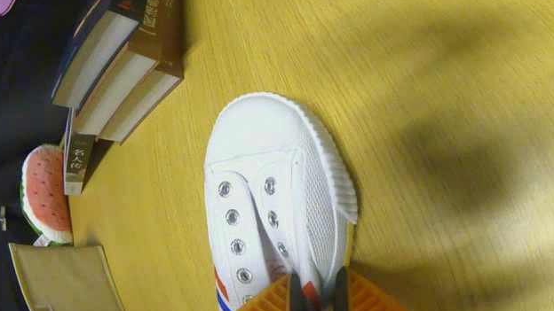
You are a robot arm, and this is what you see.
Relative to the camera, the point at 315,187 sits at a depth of 14 centimeters.
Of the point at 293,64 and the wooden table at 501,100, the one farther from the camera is the point at 293,64.
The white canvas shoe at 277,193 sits 15 centimeters from the camera.
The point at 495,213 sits 12 centimeters from the camera.
